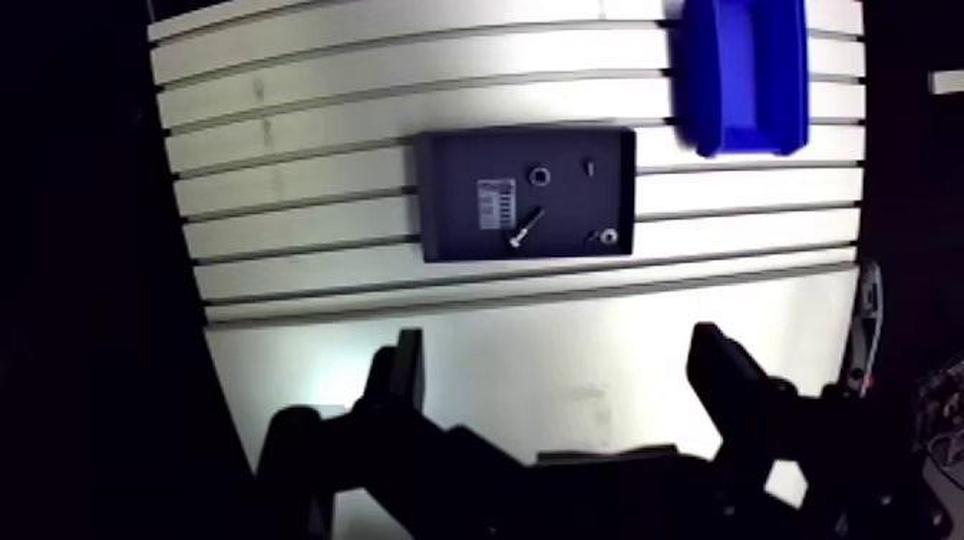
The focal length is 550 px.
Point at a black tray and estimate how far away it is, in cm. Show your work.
Pixel: (443, 237)
Endpoints: (418, 197), (634, 188)
Size in pixels = √((634 - 418)² + (197 - 188)²) = 216 px
Real size ≈ 21.2 cm
Distance from the camera = focal length × real size / size in pixels = 550 × 21.2 / 216 = 54.0 cm
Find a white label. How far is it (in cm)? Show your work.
Pixel: (495, 201)
Endpoints: (496, 180), (496, 229)
Size in pixels = 229 - 180 = 49 px
Real size ≈ 4.9 cm
Distance from the camera = focal length × real size / size in pixels = 550 × 4.9 / 49 = 55.0 cm
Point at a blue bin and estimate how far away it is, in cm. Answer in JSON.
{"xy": [743, 73], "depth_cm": 49.1}
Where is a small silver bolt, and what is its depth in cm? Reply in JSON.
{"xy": [527, 230], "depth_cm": 54.3}
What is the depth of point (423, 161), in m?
0.503
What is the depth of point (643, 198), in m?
0.543
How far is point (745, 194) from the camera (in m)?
0.539
